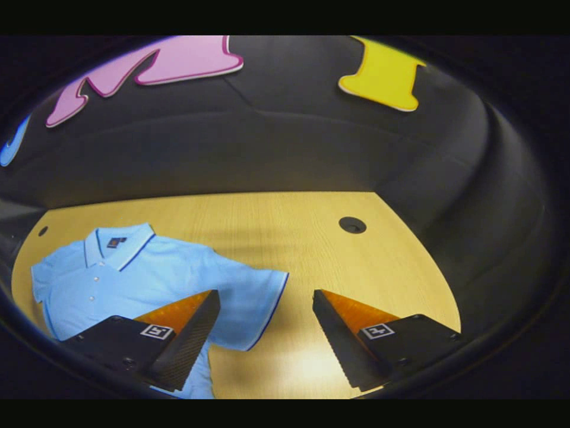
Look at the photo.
(1) is the point at (191, 326) further away than 6.6 inches from cam
(yes/no)
Solution: No.
(2) Looking at this photo, what's the depth of the point at (367, 189)? Roughly is fine.
Solution: About 18 inches from the camera.
(3) Distance from the point at (148, 179) to the point at (187, 267)? Roughly is fine.
Solution: Roughly 10 inches.
(4) Please estimate how far the point at (336, 219) lies from the point at (156, 240). Roughly is fine.
Solution: That's roughly 14 inches.
(5) Which is the more distant of the point at (156, 240) and the point at (336, 219)?
Solution: The point at (336, 219), I'd say.
(6) Estimate the distance that separates the point at (367, 189) and the point at (191, 326). Roughly is fine.
Solution: Straight line: 20 inches.
(7) Which one is closer up, the point at (189, 302) or the point at (148, 179)?
Solution: Closer: the point at (189, 302)
(8) If I'm looking through this camera, how far away is the point at (187, 267)? Roughly is fine.
Solution: 9 inches, roughly.
